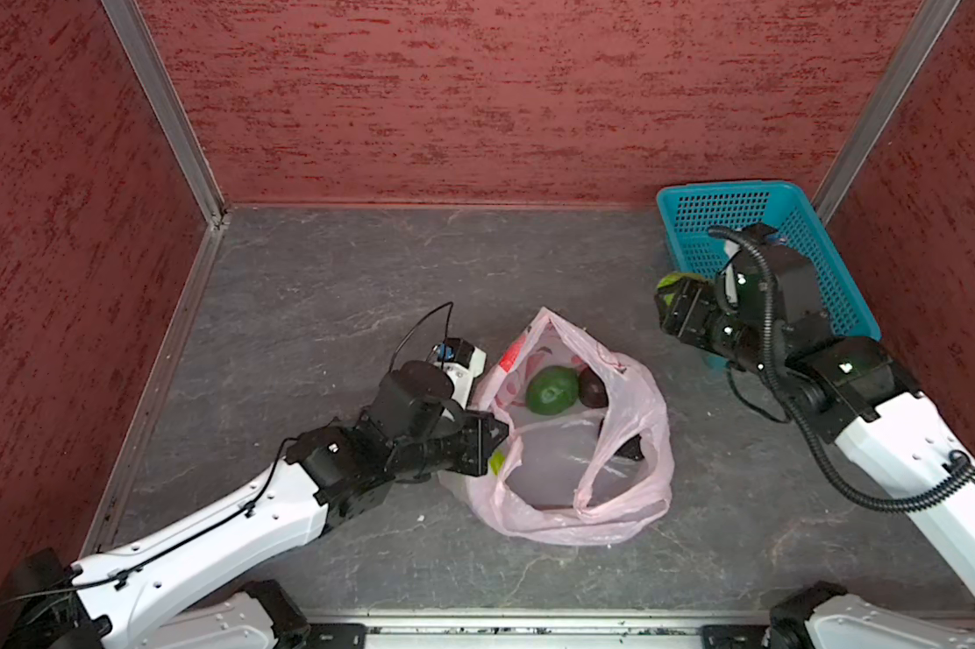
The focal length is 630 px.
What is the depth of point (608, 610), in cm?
79.6
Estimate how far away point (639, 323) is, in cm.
107.6
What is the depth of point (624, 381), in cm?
79.1
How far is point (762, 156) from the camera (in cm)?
117.8
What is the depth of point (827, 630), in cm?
62.4
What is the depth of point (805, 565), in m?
0.83
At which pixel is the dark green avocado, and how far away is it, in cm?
(551, 390), 92.7 cm
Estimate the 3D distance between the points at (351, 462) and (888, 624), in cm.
50.8
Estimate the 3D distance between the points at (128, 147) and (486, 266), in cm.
60.8
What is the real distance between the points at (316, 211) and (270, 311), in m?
0.24
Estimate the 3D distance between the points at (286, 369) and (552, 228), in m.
0.55
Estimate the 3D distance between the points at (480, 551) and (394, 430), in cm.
33.5
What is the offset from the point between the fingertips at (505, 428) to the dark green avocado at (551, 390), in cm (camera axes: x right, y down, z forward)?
7.1, -2.0, 14.3
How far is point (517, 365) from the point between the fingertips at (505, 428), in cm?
8.4
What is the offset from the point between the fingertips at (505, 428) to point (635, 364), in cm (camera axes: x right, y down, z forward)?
16.3, -7.7, 1.3
